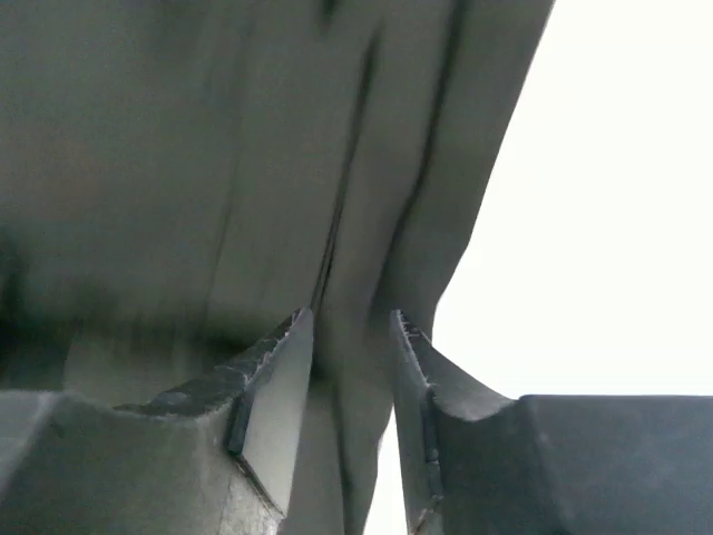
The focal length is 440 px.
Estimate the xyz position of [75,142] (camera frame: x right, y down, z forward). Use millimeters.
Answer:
(-115, -48, 171)

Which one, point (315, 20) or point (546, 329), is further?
point (546, 329)

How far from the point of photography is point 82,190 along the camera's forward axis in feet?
0.580

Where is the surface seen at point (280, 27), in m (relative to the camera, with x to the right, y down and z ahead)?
(-0.030, -0.083, 0.153)

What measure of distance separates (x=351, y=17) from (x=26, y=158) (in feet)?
0.456

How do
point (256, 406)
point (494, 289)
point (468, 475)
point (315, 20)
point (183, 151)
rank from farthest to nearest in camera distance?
point (494, 289) → point (183, 151) → point (315, 20) → point (256, 406) → point (468, 475)

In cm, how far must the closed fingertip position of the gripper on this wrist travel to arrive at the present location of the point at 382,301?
3.9

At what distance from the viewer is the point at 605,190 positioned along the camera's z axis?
177mm

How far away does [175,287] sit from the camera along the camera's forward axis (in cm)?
18.7

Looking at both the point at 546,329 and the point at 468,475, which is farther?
the point at 546,329

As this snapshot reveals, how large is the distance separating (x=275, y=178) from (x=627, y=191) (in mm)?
141

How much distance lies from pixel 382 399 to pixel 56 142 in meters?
0.173

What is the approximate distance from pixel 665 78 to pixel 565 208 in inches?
2.30

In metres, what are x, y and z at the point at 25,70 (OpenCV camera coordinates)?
(-0.127, -0.072, 0.161)

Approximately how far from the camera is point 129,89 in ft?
0.540

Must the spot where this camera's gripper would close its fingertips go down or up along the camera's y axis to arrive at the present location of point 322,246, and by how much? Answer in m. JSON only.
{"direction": "up", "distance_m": 0.026}

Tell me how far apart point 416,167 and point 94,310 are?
0.501 feet

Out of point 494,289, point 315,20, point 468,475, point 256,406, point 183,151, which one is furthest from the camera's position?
point 494,289

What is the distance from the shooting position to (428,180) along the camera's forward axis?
0.171 meters

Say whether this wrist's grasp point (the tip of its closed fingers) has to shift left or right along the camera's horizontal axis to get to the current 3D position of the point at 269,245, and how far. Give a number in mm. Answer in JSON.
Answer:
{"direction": "left", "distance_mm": 34}

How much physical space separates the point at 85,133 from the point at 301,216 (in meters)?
0.091

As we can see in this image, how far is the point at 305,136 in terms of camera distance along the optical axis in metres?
0.164

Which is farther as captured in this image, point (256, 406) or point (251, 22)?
point (251, 22)

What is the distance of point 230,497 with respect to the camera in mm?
68

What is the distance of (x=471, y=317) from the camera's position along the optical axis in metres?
0.203

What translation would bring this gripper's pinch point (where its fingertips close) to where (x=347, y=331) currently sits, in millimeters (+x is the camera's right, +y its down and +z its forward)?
(-3, 10, 39)

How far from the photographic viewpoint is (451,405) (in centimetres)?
7.1
